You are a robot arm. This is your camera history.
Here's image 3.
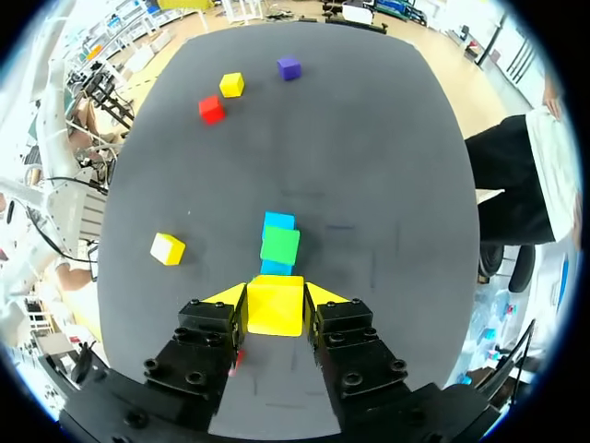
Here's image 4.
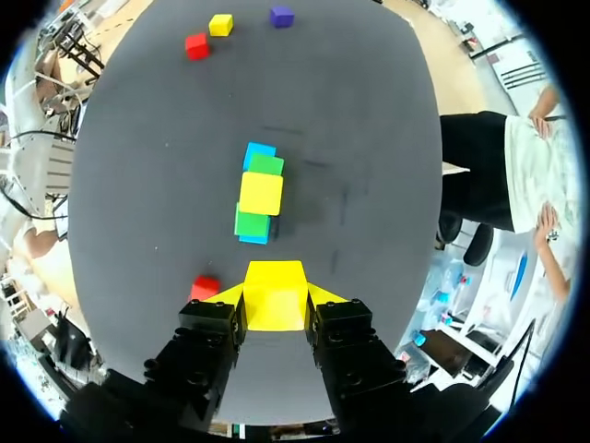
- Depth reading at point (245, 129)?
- 0.223 m
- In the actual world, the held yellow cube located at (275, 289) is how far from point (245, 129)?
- 0.200 m
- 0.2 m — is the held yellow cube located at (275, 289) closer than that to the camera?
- Yes
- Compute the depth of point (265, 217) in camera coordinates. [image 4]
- 0.176 m
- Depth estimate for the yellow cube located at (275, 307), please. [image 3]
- 0.095 m
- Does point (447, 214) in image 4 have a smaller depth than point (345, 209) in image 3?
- No
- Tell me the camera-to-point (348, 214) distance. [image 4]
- 0.250 m
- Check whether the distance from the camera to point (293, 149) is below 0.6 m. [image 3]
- Yes
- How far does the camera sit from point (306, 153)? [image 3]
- 0.244 m
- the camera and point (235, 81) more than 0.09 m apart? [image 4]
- Yes
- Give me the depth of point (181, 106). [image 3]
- 0.287 m
